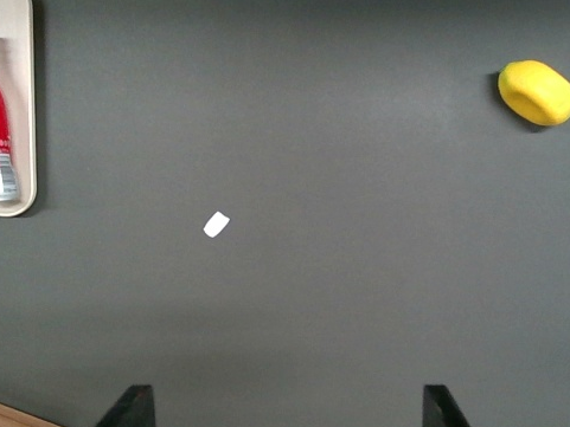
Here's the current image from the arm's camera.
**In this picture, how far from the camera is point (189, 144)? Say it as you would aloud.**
five hundred thirty millimetres

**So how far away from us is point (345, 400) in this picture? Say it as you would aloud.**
five hundred thirty-six millimetres

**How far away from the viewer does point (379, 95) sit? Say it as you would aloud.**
five hundred ten millimetres

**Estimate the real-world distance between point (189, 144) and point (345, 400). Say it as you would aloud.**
three hundred fifty-four millimetres

